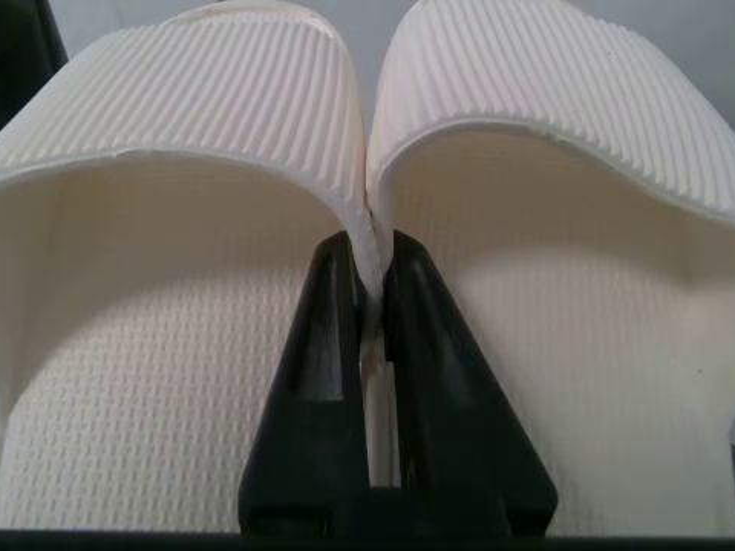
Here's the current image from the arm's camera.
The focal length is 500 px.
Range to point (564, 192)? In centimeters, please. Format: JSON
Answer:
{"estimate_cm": 13.4}
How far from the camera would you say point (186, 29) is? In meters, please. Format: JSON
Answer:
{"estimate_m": 0.141}
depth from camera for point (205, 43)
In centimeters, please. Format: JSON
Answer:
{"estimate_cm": 13.4}
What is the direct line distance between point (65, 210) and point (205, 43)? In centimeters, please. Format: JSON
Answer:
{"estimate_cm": 6.0}
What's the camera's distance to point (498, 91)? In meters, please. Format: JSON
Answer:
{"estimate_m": 0.115}
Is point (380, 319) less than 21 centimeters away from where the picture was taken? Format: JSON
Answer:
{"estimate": true}
